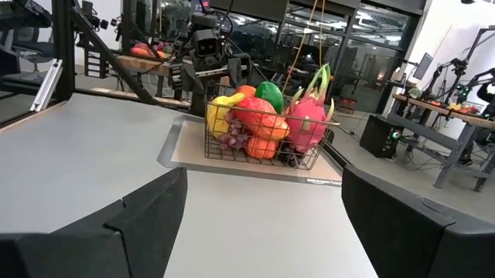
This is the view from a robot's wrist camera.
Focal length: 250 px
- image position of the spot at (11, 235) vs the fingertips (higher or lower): lower
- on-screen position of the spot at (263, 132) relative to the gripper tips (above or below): above
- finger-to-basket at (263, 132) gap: 38.5 cm
